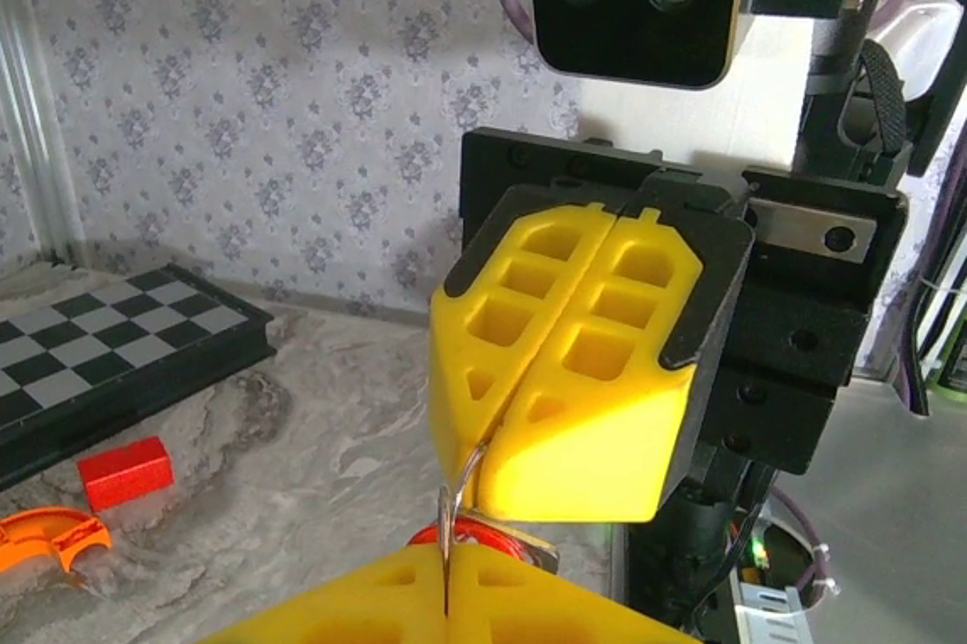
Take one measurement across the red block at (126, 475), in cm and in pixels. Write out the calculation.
Real size ≈ 3.8 cm
Edge pixels: (118, 448), (134, 497)
Size in the image = √((134 − 118)² + (497 − 448)²) = 52 px
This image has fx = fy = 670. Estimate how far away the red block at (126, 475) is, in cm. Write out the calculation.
Depth = focal length × real size / size in the image = 670 × 3.8 / 52 = 49.0 cm
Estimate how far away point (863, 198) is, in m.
0.139
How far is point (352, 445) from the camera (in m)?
0.565
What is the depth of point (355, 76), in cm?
70.4
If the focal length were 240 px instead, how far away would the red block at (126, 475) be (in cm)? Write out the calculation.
Depth = focal length × real size / size in the image = 240 × 3.8 / 52 = 17.5 cm
